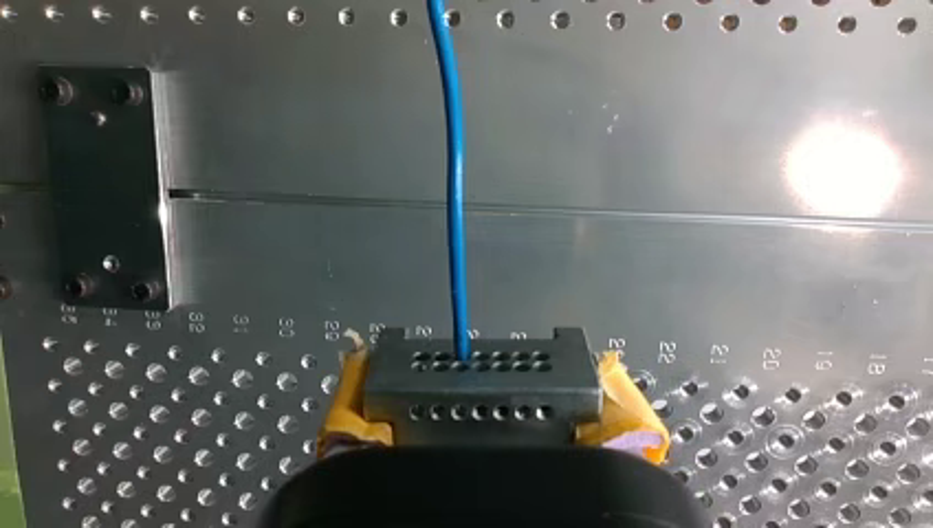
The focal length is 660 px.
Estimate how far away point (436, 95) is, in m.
0.26
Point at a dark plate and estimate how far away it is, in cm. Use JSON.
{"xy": [104, 185], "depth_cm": 27.5}
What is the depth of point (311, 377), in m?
0.29
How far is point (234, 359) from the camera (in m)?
0.29
